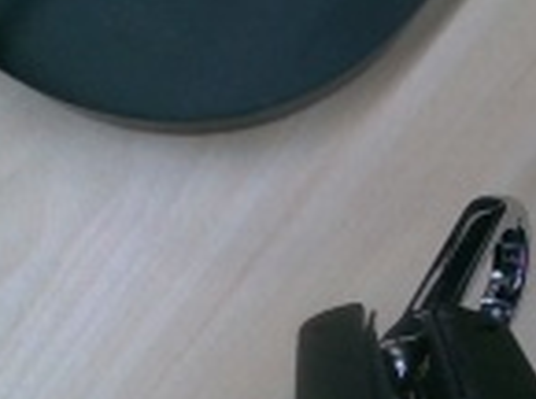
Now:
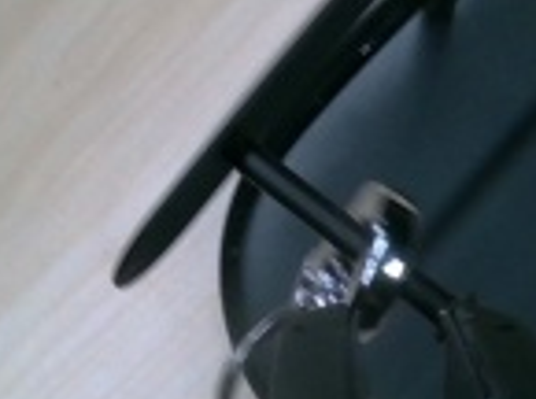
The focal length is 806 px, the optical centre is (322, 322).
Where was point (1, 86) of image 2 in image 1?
out of view
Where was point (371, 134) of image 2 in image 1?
out of view
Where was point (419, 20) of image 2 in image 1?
out of view
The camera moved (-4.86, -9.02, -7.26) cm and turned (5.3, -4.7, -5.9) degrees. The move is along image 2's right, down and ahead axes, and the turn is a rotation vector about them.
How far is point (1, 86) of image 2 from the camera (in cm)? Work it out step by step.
Same point in image 1: out of view, so can't triangulate
Depth ≈ 29.5 cm
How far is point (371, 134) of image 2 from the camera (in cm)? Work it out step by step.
Same point in image 1: out of view, so can't triangulate
Depth ≈ 29.0 cm
